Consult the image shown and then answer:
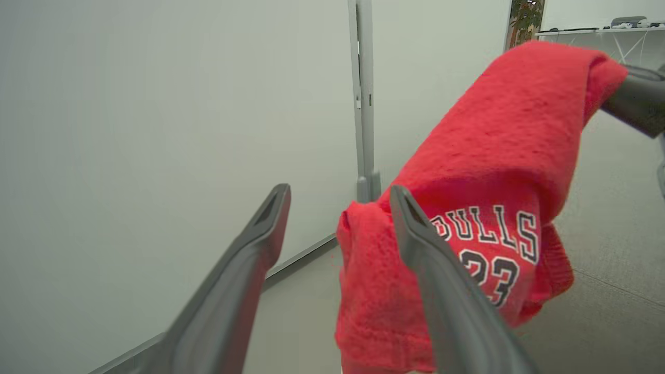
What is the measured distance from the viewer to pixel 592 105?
0.409 feet

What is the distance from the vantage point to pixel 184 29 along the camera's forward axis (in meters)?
0.437

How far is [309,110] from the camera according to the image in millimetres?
660

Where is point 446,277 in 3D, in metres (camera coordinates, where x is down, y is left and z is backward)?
(0.028, -0.031, -0.069)

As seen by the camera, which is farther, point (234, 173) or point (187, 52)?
point (234, 173)

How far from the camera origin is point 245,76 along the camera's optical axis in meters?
0.532

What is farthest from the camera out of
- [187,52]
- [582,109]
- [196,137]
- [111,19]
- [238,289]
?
[196,137]

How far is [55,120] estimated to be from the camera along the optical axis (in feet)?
1.193

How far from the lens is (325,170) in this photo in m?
0.753

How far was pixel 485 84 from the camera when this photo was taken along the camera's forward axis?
0.505 feet

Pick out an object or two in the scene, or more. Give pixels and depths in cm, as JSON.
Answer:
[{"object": "garment", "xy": [494, 156], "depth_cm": 13.0}]

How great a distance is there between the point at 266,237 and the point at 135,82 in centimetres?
49.6

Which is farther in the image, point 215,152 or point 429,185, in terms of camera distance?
point 215,152

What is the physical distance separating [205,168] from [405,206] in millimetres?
536

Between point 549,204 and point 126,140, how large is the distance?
573mm

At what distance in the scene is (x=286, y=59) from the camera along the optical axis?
57.8cm

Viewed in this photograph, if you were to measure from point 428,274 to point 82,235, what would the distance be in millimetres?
600

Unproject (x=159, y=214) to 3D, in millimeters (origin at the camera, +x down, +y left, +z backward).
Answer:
(76, 354, -503)
